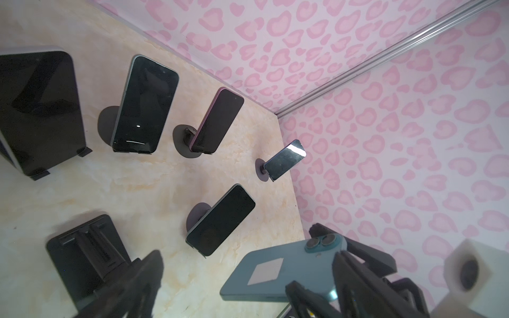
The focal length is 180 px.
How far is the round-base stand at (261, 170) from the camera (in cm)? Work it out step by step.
Actual size ~ 8.4 cm
Opposite edges: (258, 158), (264, 181)
Size in the image = sqrt((264 - 258)**2 + (181 - 158)**2) = 24 px
Depth = focal length * actual size / size in the image = 180 * 8.4 / 24 = 63.0 cm
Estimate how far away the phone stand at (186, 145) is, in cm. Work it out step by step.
Actual size ~ 8.2 cm
Opposite edges: (182, 124), (190, 158)
Size in the image = sqrt((190 - 182)**2 + (158 - 124)**2) = 35 px
Depth = focal length * actual size / size in the image = 180 * 8.2 / 35 = 42.2 cm
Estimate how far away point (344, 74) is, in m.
0.767
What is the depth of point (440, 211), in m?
0.583
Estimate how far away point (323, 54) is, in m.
0.651
